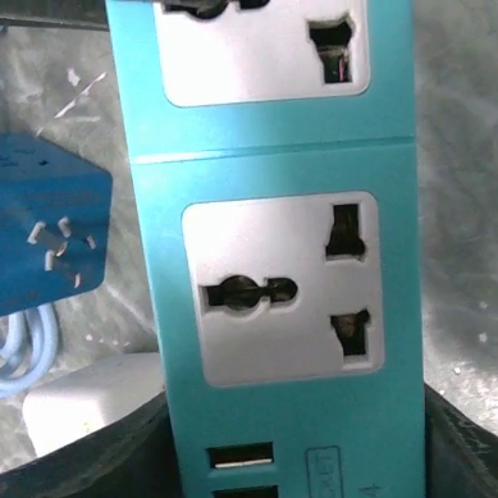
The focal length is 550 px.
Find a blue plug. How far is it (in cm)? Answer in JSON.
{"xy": [5, 197], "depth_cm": 21.0}
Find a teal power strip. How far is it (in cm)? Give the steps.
Position in the image: (273, 156)
Edges: (155, 311), (418, 301)
Size in the image = √((418 - 155)² + (311 - 301)²) = 263 px
True size ≈ 4.5 cm
Distance from the camera = focal length · true size / size in the image = 550 · 4.5 / 263 = 9.4 cm
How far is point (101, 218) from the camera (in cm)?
25.4
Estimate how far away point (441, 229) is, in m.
0.18
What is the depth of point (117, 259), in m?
0.26
